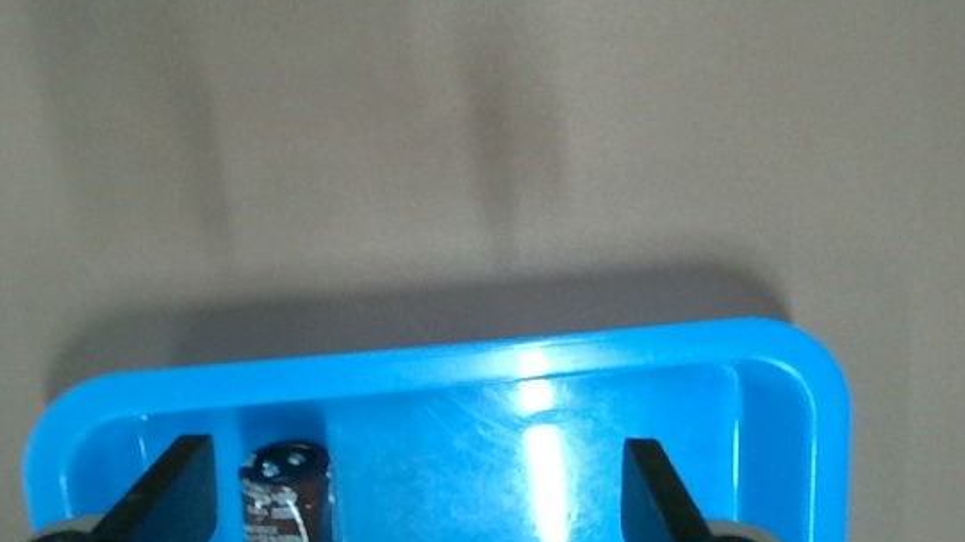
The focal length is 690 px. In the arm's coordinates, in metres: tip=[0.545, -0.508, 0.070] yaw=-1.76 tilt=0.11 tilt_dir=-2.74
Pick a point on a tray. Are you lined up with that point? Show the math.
Tray: pixel (477, 369)
Where the gripper would land: (418, 390)
Offset right in the image ≈ 0.018 m
Offset up in the image ≈ 0.006 m
Image right, in the arm's axes = (cos(yaw), sin(yaw)) = (cos(-1.76), sin(-1.76)) = (-0.188, -0.982)
Image up, in the arm's axes = (-sin(yaw), cos(yaw)) = (0.982, -0.188)
Move = offset right × image right + offset up × image up = 0.018 × (-0.188, -0.982) + 0.006 × (0.982, -0.188) = (0.003, -0.019) m
Target = tip + move = (0.545, -0.508) + (0.003, -0.019) = (0.548, -0.527) m
Distance to move = √(0.003² + (-0.019)²) = 0.019 m
Lined up (within 0.02 m)? 0.019 < 0.02, so yes
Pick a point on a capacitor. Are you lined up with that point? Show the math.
Capacitor: pixel (286, 537)
Where the gripper would land: (418, 390)
Offset right in the image ≈ -0.044 m
Offset up in the image ≈ -0.049 m
Image right, in the arm's axes = (cos(yaw), sin(yaw)) = (cos(-1.76), sin(-1.76)) = (-0.188, -0.982)
Image up, in the arm's axes = (-sin(yaw), cos(yaw)) = (0.982, -0.188)
Move = offset right × image right + offset up × image up = -0.044 × (-0.188, -0.982) + (-0.049) × (0.982, -0.188) = (-0.040, 0.052) m
Target = tip + move = (0.545, -0.508) + (-0.040, 0.052) = (0.505, -0.456) m
Distance to move = √((-0.040)² + 0.052²) = 0.066 m
Lined up (within 0.02 m)? 0.066 ≥ 0.02, so no
